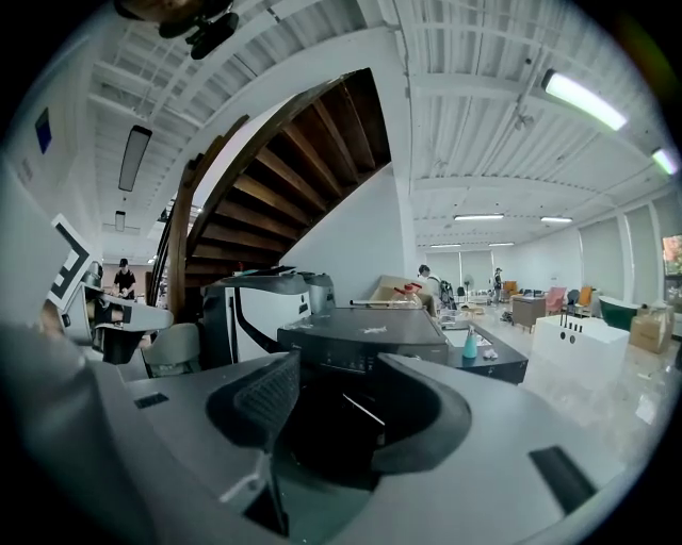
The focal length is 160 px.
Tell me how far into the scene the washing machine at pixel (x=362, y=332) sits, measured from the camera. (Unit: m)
0.525 meters, roughly.
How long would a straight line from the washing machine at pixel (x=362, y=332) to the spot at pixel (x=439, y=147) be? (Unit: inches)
Roughly 91.5 inches in a straight line.
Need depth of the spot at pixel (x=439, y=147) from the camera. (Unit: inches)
About 57.8 inches from the camera.
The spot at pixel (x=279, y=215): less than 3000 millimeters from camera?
Yes.
